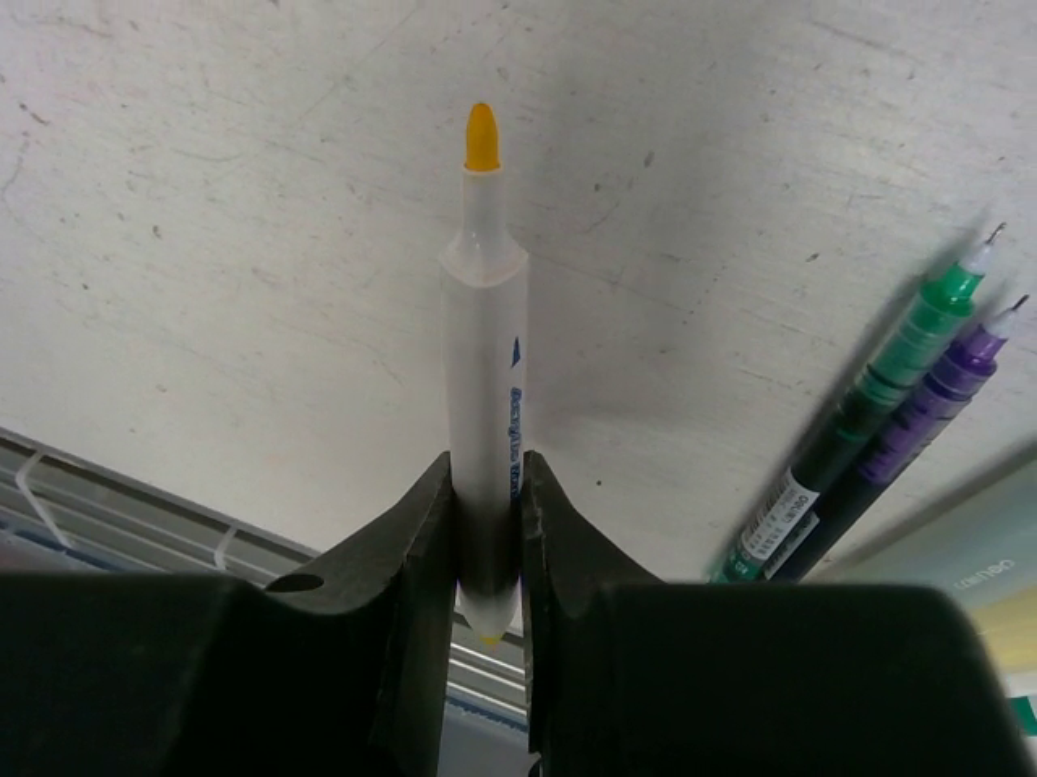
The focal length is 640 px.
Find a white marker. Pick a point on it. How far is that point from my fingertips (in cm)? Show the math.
Where the fingertips would meet: at (491, 468), depth ≈ 14.9 cm
White marker: at (483, 263), depth ≈ 8.8 cm
Forward = object depth − fingertip depth = 8.8 − 14.9 = -6.1 cm
Right of the fingertips ≈ 0.1 cm
Down from the fingertips ≈ -3.5 cm
Straight-line distance = √(forward² + right² + down²) = √((-6.1)² + 0.1² + (-3.5)²) = 7.0 cm
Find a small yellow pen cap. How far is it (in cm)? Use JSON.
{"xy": [480, 157], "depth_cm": 8.7}
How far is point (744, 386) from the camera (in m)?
0.138
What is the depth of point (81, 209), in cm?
15.8
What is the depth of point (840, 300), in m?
0.118
